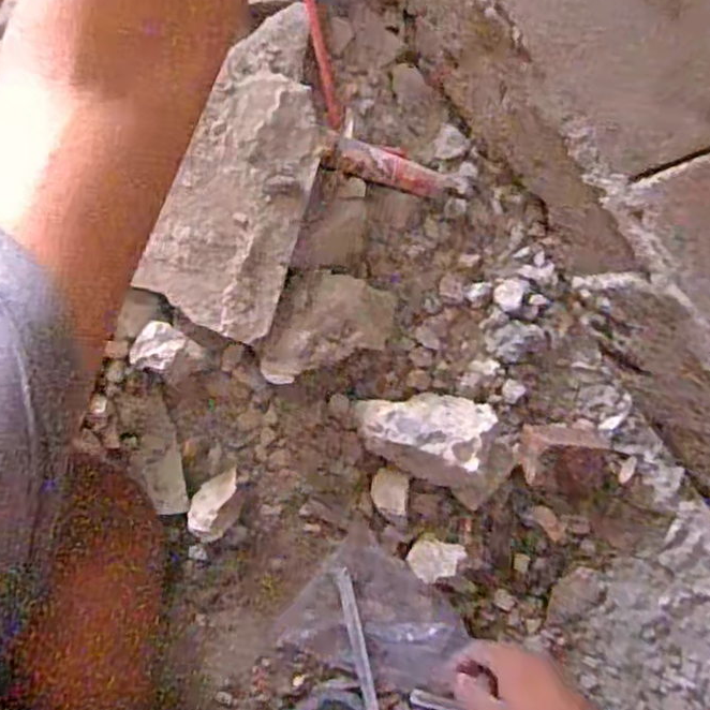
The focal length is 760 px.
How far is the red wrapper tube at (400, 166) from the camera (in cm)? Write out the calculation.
Opposite edges: (322, 148), (465, 191)
Real size: about 12.2 cm
Size in the image = sqrt((465 - 322)^2 + (191 - 148)^2) = 149 px
Distance = focal length * real size / size in the image = 760 * 12.2 / 149 = 62.2 cm
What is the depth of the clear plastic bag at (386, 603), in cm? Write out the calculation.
Opposite edges: (280, 615), (447, 691)
Real size: about 15.3 cm
Size in the image = sqrt((447 - 280)^2 + (691 - 615)^2) = 183 px
Distance = focal length * real size / size in the image = 760 * 15.3 / 183 = 63.5 cm
